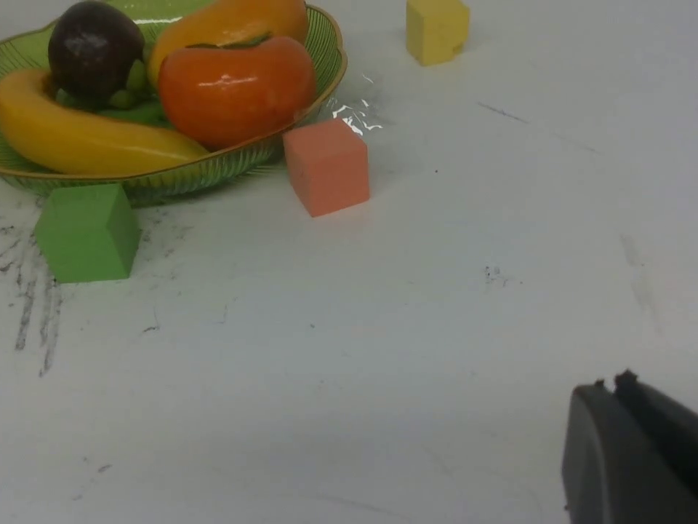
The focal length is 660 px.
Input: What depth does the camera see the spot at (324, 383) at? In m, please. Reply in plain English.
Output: 0.272m, roughly.
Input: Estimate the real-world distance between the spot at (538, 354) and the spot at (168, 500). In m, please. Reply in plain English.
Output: 0.157m
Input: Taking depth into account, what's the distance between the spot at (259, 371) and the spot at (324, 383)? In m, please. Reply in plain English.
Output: Close to 0.029m.
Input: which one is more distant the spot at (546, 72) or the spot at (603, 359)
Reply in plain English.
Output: It would be the spot at (546, 72).
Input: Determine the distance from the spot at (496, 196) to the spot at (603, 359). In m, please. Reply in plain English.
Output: Estimated: 0.118m.
